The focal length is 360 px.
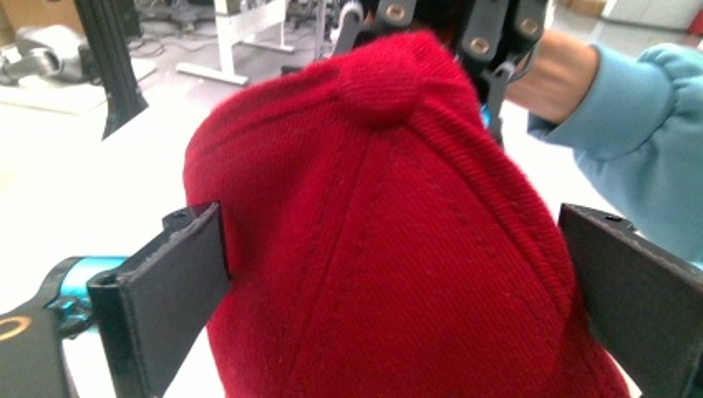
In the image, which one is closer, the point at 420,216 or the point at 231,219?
the point at 420,216

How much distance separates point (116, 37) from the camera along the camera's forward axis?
3.745 ft

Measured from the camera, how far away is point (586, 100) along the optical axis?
0.22m

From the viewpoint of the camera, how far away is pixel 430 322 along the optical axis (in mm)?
86

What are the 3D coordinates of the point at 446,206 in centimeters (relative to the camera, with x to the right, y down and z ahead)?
(2.2, 0.2, 8.2)

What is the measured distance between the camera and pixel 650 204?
244 mm

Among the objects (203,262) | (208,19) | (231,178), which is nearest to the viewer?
(203,262)

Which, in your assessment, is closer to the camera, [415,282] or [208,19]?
[415,282]

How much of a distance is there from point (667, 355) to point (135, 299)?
0.291 feet

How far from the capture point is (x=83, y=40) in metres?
1.92

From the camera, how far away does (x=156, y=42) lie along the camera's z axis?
2.74 m

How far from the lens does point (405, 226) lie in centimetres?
8.3

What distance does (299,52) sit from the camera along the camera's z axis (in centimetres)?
292.8

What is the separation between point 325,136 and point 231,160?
31 millimetres

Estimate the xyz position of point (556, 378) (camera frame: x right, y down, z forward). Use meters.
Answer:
(0.050, 0.044, 0.087)

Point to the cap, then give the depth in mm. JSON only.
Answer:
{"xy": [382, 78], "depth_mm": 78}

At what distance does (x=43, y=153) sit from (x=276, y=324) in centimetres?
189.4

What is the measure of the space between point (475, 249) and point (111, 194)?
50.8cm
